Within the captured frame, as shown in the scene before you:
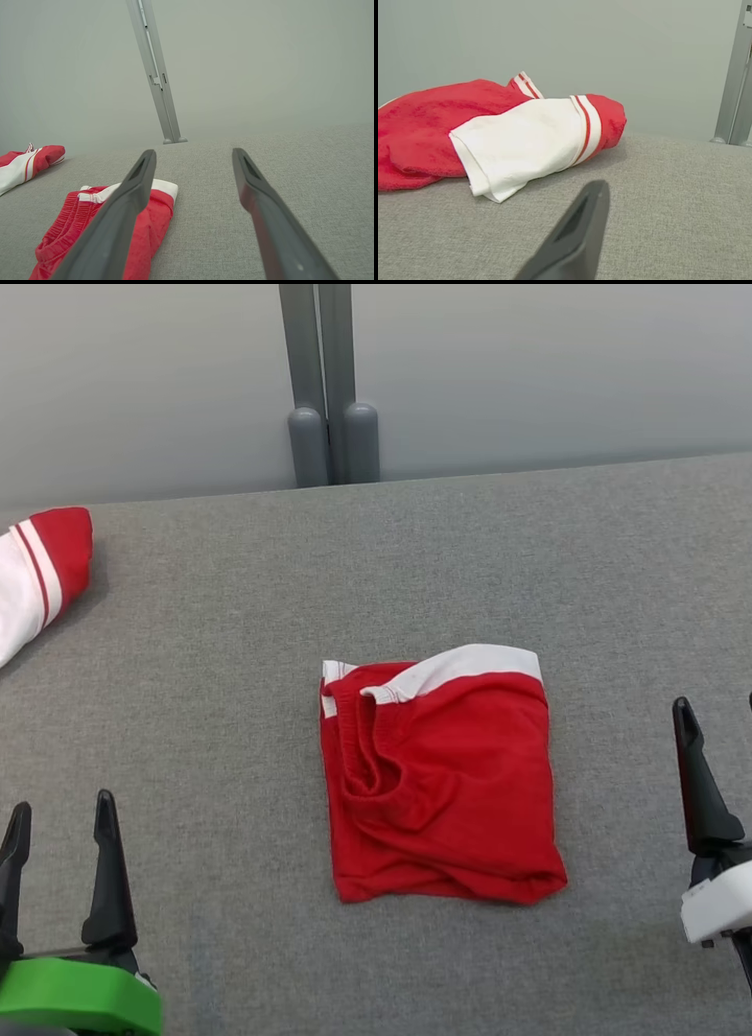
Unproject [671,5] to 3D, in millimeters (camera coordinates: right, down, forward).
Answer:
(189, -244, 668)

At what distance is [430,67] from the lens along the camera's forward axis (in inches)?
33.49

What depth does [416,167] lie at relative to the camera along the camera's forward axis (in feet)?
1.15

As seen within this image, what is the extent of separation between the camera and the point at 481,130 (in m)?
0.37

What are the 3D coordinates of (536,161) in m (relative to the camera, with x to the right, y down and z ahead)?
(-0.023, 0.019, 0.342)

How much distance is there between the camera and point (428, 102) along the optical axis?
0.41 meters

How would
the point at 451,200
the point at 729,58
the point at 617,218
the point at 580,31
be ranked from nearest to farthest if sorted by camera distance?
the point at 617,218, the point at 451,200, the point at 729,58, the point at 580,31

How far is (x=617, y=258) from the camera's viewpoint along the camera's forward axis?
0.26 meters

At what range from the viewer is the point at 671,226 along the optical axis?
0.943ft

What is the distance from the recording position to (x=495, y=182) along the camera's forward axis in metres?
0.33

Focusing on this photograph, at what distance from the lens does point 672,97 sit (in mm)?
735

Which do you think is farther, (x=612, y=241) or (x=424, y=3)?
(x=424, y=3)

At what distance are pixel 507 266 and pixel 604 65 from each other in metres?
0.55

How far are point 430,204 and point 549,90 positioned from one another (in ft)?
1.63

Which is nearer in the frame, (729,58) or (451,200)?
(451,200)

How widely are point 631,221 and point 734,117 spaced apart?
52.3 cm

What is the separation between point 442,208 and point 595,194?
253mm

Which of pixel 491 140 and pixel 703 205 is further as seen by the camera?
pixel 491 140

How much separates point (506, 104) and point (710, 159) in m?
0.22

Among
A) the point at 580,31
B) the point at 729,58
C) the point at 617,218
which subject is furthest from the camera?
the point at 580,31

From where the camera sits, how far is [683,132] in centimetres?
75.7

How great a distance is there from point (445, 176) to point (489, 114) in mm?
72

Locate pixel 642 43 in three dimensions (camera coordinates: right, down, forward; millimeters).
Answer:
(145, -182, 710)
